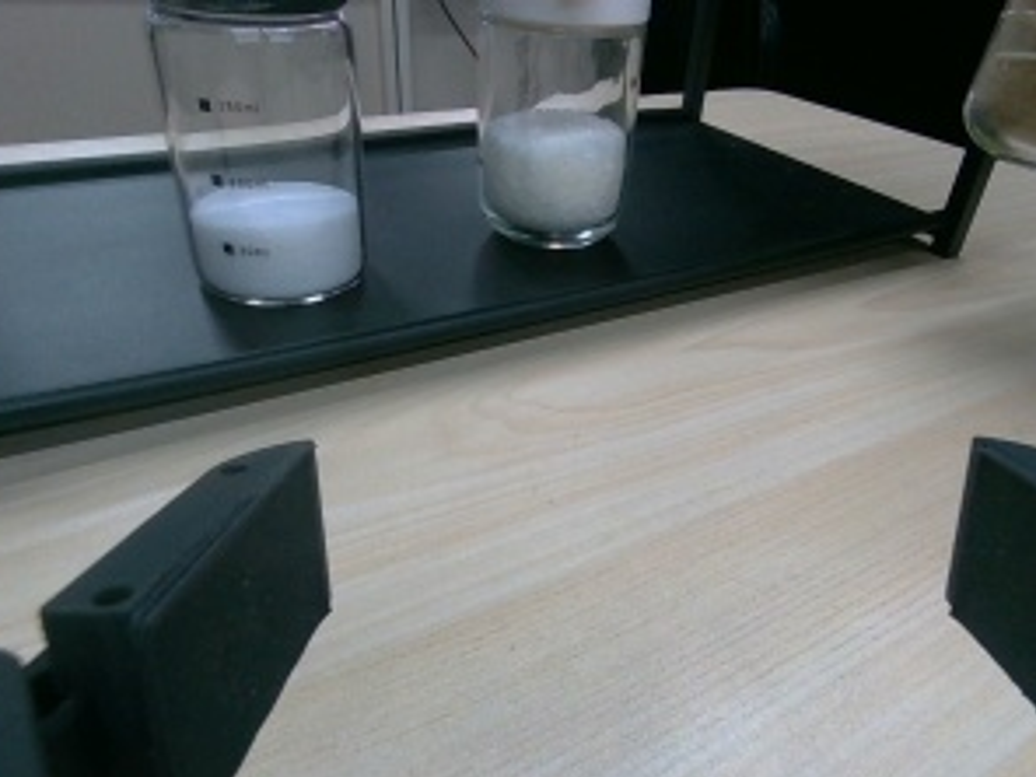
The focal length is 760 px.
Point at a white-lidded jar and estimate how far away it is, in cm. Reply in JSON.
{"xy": [558, 43], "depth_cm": 24.9}
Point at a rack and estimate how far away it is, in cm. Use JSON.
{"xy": [68, 341], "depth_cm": 22.1}
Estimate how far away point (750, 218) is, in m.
0.347
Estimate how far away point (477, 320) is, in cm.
24.1
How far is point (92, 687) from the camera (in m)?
0.062
